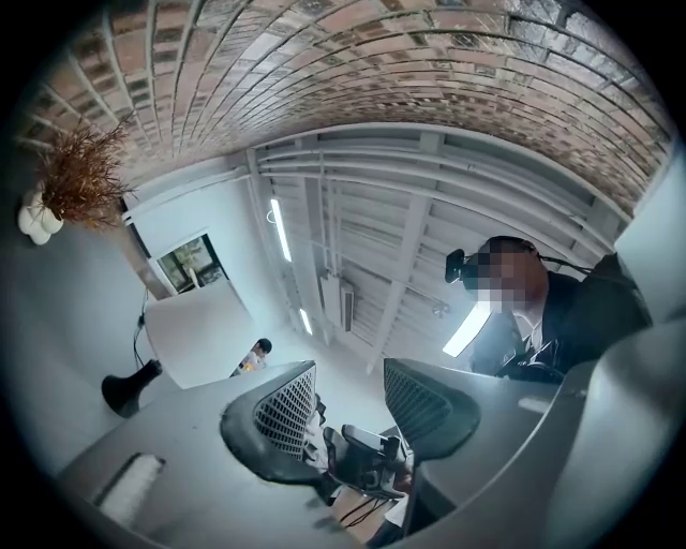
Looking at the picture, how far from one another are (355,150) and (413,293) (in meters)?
2.055

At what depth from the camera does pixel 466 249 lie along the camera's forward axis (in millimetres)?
1617

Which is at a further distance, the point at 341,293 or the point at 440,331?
the point at 341,293

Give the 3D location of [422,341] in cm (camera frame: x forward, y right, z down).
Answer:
(272.1, 139.2, 121.3)

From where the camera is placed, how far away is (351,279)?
10.326 feet

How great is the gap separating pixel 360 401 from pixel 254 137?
5.370 metres

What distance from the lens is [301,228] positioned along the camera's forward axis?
3.124 meters

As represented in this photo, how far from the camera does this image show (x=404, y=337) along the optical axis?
9.805 ft

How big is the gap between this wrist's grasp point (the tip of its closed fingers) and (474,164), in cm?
149.3

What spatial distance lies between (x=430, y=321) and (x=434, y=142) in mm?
2407

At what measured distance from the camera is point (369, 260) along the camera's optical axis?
2621 mm

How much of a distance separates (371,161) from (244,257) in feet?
11.890

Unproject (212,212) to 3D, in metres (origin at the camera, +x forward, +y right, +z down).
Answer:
(2.602, -2.739, -1.290)

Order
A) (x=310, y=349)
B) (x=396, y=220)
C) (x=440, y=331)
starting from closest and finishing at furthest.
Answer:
(x=396, y=220), (x=440, y=331), (x=310, y=349)

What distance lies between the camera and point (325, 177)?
176.6 centimetres

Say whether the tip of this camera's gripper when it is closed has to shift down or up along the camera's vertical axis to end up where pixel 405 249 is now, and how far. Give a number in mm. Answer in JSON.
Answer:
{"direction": "up", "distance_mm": 377}

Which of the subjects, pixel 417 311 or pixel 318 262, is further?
pixel 318 262

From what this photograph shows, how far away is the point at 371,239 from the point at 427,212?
0.960 m

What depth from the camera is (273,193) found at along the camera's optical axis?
317.6 cm

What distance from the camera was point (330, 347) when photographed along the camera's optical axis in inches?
182.14

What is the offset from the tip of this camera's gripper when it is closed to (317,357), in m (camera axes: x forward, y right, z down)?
(4.230, -0.868, 2.302)

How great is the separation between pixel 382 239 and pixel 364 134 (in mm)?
1398

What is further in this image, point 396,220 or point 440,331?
point 440,331

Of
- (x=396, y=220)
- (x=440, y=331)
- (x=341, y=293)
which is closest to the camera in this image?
(x=396, y=220)

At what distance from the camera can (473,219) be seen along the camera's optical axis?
1.430 metres

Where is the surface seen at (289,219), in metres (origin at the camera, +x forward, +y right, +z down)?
(3.234, -1.229, -1.215)

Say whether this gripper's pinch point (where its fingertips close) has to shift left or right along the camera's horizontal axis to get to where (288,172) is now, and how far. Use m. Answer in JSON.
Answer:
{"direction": "left", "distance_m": 0.891}
